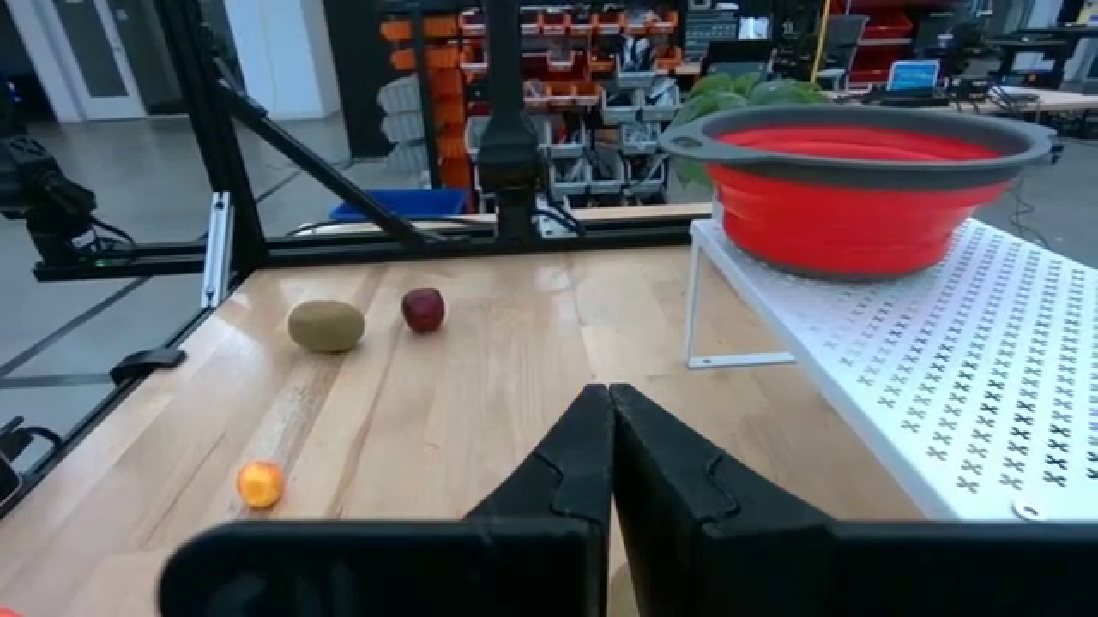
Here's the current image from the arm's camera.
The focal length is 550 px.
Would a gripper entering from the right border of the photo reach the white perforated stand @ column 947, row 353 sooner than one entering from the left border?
yes

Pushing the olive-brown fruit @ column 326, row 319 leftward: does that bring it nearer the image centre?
no

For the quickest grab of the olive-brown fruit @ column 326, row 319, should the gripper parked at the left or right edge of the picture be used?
left

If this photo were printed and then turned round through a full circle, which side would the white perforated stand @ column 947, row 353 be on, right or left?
right

